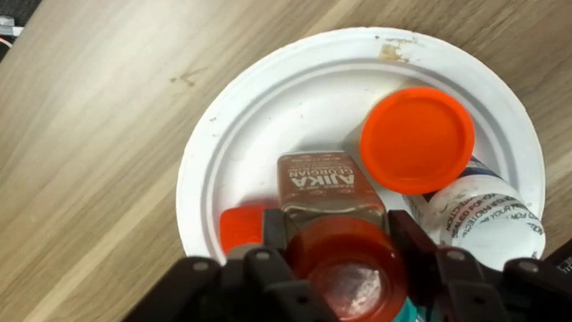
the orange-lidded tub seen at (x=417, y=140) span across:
5.0 cm
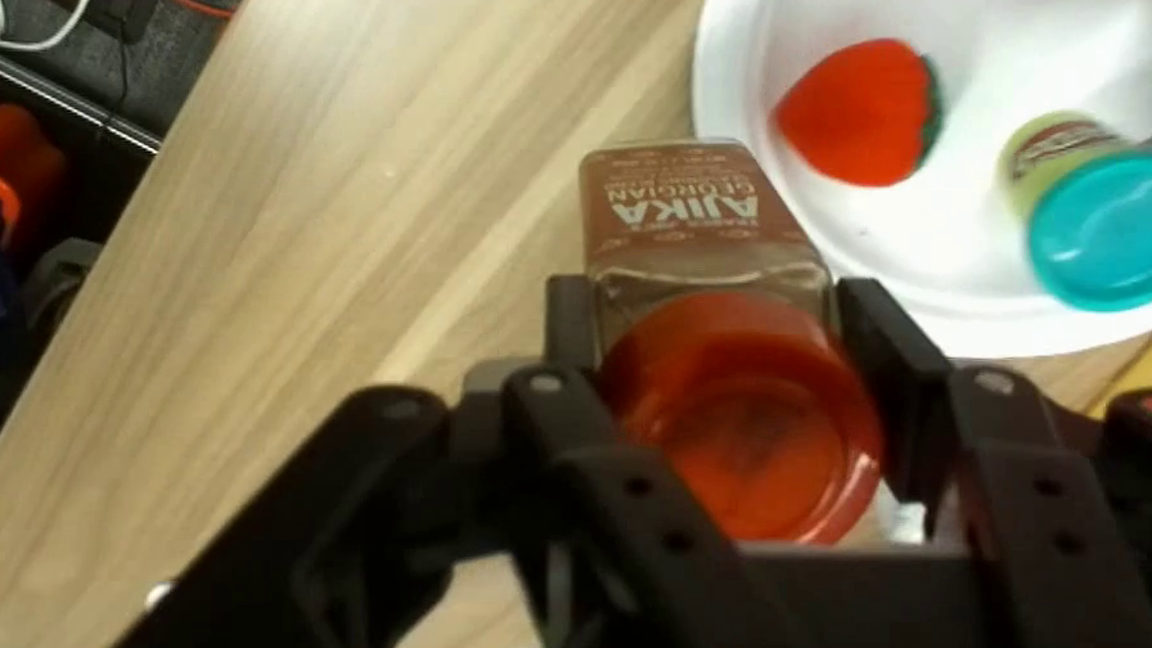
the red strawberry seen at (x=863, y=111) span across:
5.0 cm
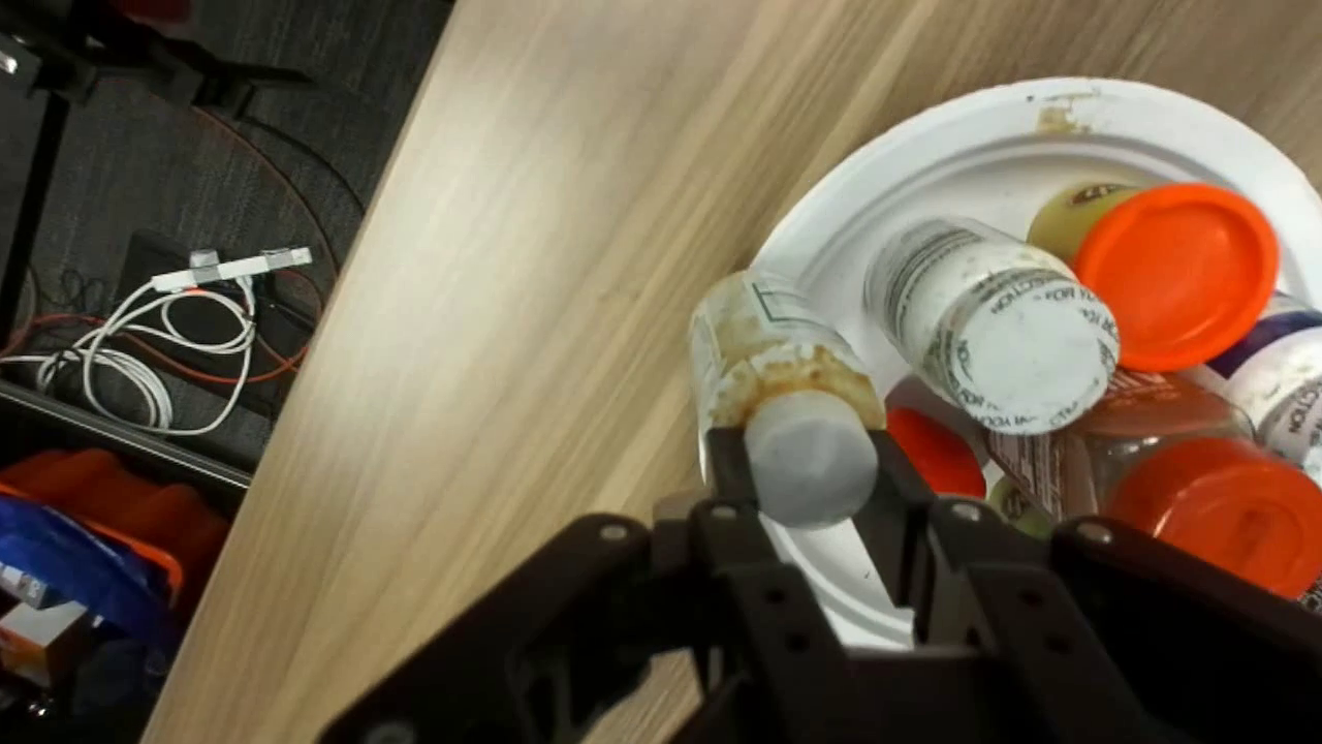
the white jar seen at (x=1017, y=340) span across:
4.4 cm
